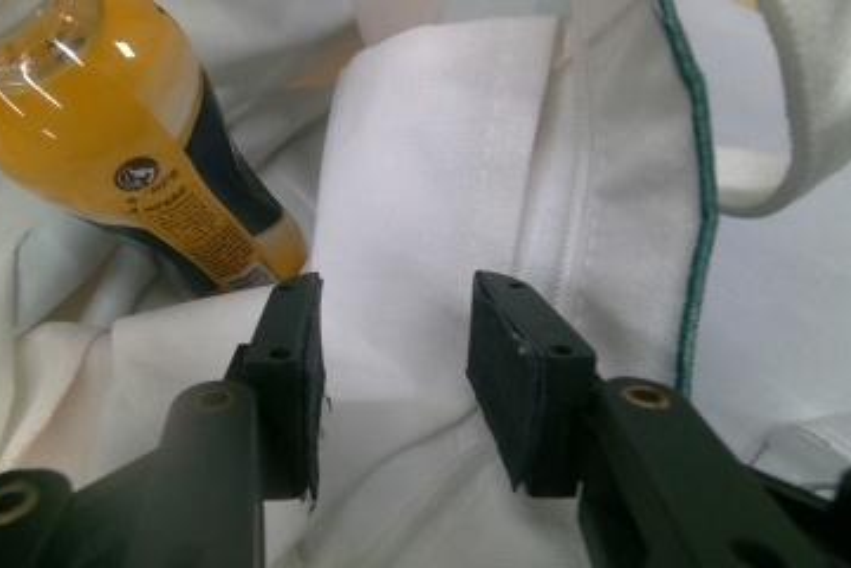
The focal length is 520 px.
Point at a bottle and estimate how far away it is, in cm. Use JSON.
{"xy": [88, 93], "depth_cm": 11.5}
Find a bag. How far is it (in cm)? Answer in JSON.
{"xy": [514, 159], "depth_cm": 11.6}
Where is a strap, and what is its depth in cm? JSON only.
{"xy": [823, 53], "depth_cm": 7.7}
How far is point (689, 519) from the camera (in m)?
0.05
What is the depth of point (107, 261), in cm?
21.6
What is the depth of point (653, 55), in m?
0.09
